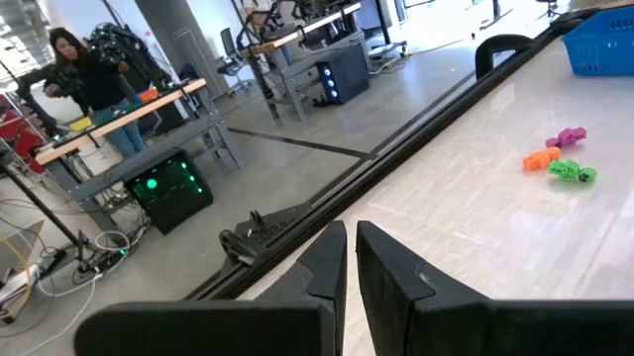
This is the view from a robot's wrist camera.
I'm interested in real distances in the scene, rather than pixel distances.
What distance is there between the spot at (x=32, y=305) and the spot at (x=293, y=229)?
250.1 cm
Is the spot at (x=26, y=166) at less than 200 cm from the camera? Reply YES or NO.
NO
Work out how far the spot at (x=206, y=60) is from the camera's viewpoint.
402.2 cm
